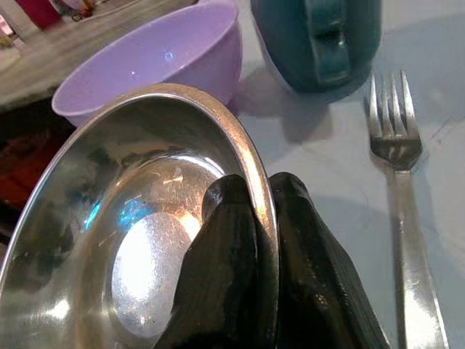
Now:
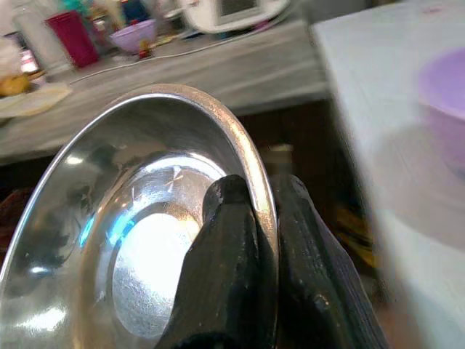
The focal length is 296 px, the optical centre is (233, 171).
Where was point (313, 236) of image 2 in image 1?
on the gripper
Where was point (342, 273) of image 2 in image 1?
on the gripper
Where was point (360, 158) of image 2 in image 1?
hidden
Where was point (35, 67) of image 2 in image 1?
[11, 30]
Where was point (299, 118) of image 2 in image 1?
hidden
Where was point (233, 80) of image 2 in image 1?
hidden
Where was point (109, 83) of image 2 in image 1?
[49, 47]
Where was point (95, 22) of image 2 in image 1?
out of view
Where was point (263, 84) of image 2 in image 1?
hidden
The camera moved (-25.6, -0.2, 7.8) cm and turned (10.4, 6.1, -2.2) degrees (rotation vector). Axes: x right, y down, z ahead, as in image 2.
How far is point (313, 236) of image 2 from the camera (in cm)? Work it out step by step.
In image 1: it moves with the camera, so can't triangulate
Depth by eye ≈ 6.4 cm
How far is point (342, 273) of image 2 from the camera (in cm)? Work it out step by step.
In image 1: it moves with the camera, so can't triangulate
Depth by eye ≈ 5.9 cm
